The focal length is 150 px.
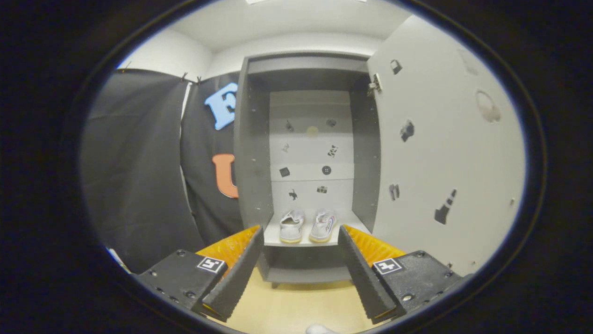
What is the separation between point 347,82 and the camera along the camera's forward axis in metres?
0.475

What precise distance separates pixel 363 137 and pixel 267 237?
497 millimetres

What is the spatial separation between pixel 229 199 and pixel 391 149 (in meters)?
0.886

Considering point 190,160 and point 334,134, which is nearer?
point 334,134

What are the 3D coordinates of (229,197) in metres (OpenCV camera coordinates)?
(-0.417, 0.209, 0.865)

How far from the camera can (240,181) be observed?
365mm

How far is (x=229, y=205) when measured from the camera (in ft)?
2.816

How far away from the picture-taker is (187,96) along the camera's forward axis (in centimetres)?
89.0

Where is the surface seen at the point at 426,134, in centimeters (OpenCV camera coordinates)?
(21.9, -6.6, 18.3)

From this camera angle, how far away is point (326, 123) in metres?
0.629

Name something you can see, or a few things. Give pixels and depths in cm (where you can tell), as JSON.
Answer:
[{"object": "shoe cabinet", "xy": [305, 153], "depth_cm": 63.6}, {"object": "cabinet door", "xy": [440, 153]}]

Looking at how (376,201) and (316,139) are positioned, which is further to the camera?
(316,139)

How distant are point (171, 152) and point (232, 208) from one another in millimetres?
632

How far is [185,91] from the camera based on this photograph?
858 millimetres

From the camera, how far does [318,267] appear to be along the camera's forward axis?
455 mm

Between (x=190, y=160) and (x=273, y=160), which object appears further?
(x=190, y=160)

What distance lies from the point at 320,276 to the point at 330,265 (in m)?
0.079

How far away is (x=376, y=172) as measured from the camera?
1.314ft
